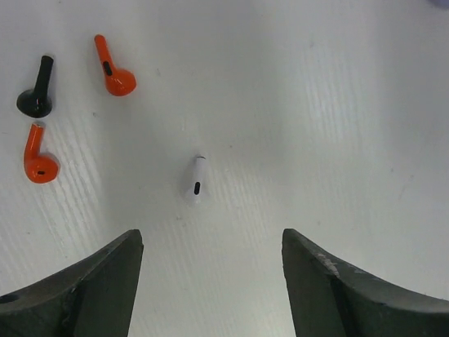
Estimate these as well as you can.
In a left-to-right scan of the image, is the black earbud @ column 33, row 102 met before or after the midpoint? before
To centre the black earbud @ column 33, row 102 in view, should the wrist camera pan left or right? left
